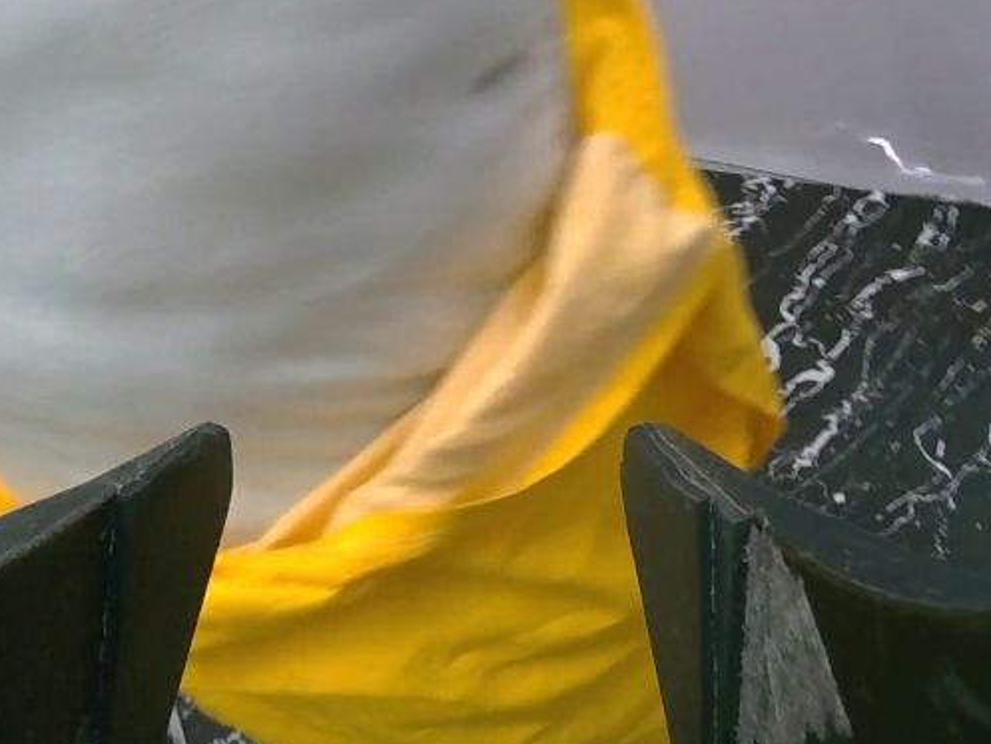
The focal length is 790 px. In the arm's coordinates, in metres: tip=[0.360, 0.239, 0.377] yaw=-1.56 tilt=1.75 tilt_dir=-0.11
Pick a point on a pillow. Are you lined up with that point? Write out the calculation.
Pillow: pixel (172, 124)
Spot straight below the gripper: below the picture
Offset right in the picture: about -0.039 m
Offset up in the picture: about 0.081 m
Picture right, in the arm's axes = (cos(yaw), sin(yaw)) = (cos(-1.56), sin(-1.56)) = (0.011, -1.000)
Picture up, in the arm's axes = (-sin(yaw), cos(yaw)) = (1.000, 0.011)
Move = offset right * picture right + offset up * picture up = -0.039 * (0.011, -1.000) + 0.081 * (1.000, 0.011) = (0.081, 0.040) m
Target = tip + move = (0.360, 0.239) + (0.081, 0.040) = (0.441, 0.279) m
Distance to move = sqrt(0.081^2 + 0.040^2) = 0.090 m
Lined up (within 0.02 m)? 0.090 >= 0.02, so no
